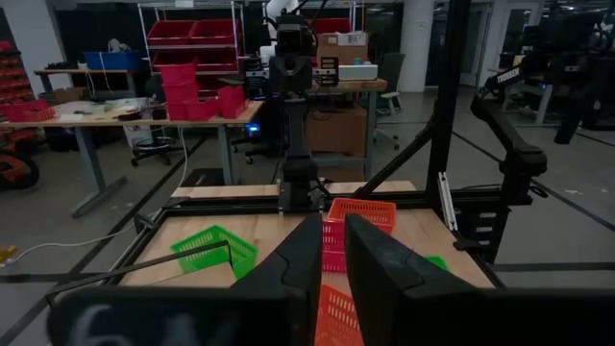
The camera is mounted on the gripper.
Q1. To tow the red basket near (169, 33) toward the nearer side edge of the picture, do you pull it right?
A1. No.

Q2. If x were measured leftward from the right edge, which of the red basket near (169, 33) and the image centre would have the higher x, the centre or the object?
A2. The object.

